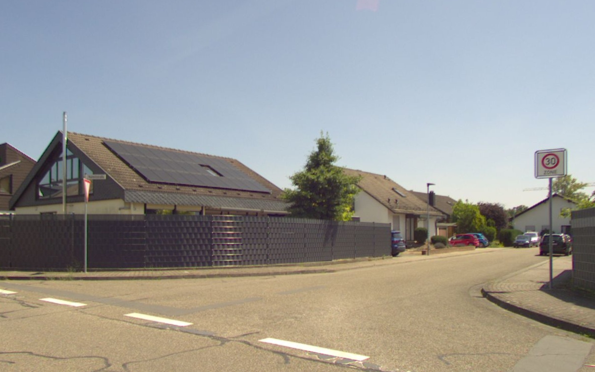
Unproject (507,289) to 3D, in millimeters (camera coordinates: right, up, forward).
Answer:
(5109, -2497, 12641)

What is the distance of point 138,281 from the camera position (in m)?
14.2

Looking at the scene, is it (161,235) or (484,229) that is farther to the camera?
(484,229)

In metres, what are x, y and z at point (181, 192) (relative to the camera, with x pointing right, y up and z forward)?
(-6.09, -0.33, 25.36)

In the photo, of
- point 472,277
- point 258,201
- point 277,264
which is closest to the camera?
point 472,277

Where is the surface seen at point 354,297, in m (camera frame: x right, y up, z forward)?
(1.23, -2.38, 10.86)

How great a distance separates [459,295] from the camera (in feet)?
38.8

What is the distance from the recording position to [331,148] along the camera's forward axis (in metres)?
24.5

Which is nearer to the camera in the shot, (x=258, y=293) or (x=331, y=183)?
(x=258, y=293)

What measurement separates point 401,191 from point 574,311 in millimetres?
41933

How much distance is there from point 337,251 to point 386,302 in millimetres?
13495

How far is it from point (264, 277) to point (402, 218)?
29963 millimetres

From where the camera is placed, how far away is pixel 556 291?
12252 millimetres

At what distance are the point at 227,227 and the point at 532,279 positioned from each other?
10.0m

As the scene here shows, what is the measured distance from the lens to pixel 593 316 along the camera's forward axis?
8222mm

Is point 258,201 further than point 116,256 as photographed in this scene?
Yes

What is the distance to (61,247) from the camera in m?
16.0

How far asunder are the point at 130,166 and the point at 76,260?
10453 millimetres

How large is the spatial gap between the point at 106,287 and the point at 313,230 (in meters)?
11.1

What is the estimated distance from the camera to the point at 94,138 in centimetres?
2762

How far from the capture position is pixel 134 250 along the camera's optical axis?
1631 cm

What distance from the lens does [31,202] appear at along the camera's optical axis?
2758 centimetres

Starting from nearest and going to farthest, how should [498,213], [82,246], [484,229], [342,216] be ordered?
[82,246] → [342,216] → [484,229] → [498,213]
